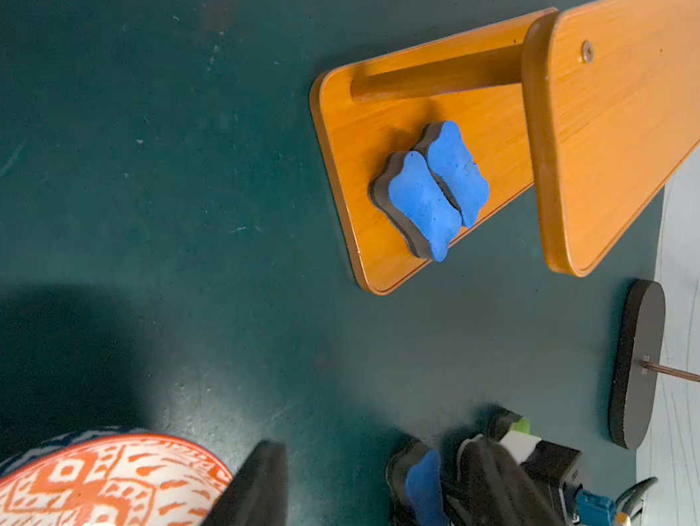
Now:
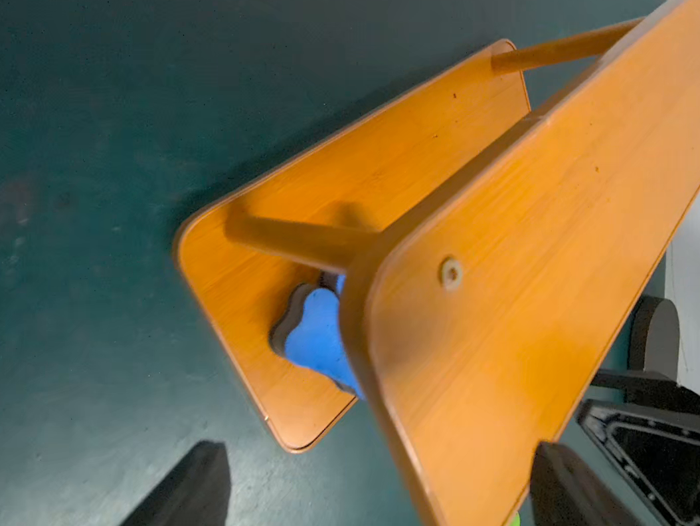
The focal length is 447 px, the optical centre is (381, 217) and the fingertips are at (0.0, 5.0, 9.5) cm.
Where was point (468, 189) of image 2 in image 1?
[598, 4]
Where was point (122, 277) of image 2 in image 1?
[275, 103]
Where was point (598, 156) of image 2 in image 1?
[661, 41]
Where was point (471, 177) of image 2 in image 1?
[598, 1]
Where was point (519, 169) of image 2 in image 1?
[623, 12]
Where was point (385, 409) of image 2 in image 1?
[550, 113]
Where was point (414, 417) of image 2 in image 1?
[562, 134]
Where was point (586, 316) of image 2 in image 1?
[643, 158]
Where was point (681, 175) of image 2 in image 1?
out of view
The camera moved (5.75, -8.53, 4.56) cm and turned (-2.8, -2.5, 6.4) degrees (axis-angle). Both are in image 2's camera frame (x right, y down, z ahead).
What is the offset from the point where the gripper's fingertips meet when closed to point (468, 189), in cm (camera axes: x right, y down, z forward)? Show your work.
In image 1: (598, 4)
Lens distortion: small
With the camera's turn undone = (598, 4) rotated by (2.8, 2.5, -6.4) degrees = (601, -54)
Shift in y = -54 - 189 = -243 px
Pixels from centre = -54 - 217 = -271 px
Depth = (focal length * move down - pixels from centre * move ahead) / shift = (447 * (-8.53) - (-271) * 4.56) / (-243) = (-3812.91 - (-1235.76)) / (-243) = -2577.15 / (-243) = 10.6 cm
Right of the camera = (x - centre x) * depth / focal length = (468 - 381) * 10.6 / 447 = 2.1 cm
Down from the camera = (y - centre y) * depth / focal length = (189 - 217) * 10.6 / 447 = -0.7 cm
Offset = (right, down, depth) - fingertips = (2.1, -0.7, 10.6) - (0.0, 5.0, 9.5) = (2.1, -5.7, 1.1) cm
Between the fingers? no
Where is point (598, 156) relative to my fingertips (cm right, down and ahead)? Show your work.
In image 1: (661, 41)
Lens distortion: small
With the camera's turn undone = (661, 41) rotated by (2.8, 2.5, -6.4) degrees = (672, -23)
Shift in y = -23 - 156 = -179 px
Pixels from centre = -23 - 217 = -240 px
Depth = (focal length * move down - pixels from centre * move ahead) / shift = (447 * (-8.53) - (-240) * 4.56) / (-179) = (-3812.91 - (-1094.4)) / (-179) = -2718.51 / (-179) = 15.2 cm
Right of the camera ~ 7.4 cm
Down from the camera ~ -1.9 cm
Offset = (right, down, depth) - fingertips = (7.4, -1.9, 15.2) - (0.0, 5.0, 9.5) = (7.4, -6.9, 5.7) cm
Between the fingers? no
